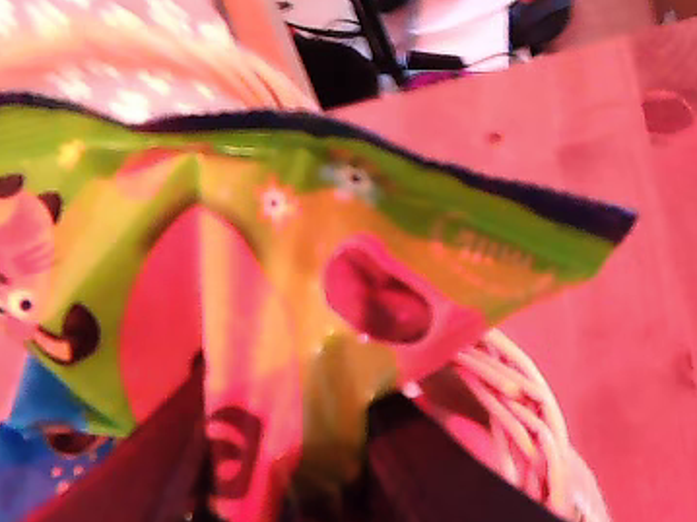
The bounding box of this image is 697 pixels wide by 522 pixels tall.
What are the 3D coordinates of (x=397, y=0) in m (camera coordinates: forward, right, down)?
(1.371, 0.077, -0.409)

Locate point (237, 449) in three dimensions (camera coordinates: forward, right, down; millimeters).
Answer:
(104, -13, 22)

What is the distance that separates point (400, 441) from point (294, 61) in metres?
0.545

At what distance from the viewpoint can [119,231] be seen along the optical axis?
4.60 inches

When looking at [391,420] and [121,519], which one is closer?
[121,519]

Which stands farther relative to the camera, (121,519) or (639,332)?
(639,332)

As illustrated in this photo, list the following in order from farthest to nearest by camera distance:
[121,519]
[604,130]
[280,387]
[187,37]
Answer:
[187,37] → [604,130] → [280,387] → [121,519]

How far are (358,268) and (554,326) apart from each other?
326mm

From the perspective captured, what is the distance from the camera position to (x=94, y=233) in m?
0.118

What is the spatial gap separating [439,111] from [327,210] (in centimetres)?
47.5

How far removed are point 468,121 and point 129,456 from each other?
0.474m

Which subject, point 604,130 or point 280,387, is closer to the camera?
point 280,387

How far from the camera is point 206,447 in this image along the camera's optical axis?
105mm

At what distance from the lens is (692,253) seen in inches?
16.50

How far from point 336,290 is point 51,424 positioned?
0.054 metres

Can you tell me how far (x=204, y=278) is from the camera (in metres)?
0.106

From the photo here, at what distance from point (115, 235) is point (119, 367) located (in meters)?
0.019

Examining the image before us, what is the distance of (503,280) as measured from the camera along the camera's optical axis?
108 mm

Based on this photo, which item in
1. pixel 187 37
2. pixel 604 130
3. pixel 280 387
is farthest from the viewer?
pixel 187 37

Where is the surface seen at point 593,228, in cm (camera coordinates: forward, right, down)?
(10.7, 2.8, -0.4)

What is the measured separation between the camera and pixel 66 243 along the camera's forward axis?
119 millimetres

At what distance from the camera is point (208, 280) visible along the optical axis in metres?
0.105

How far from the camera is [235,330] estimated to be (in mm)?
105
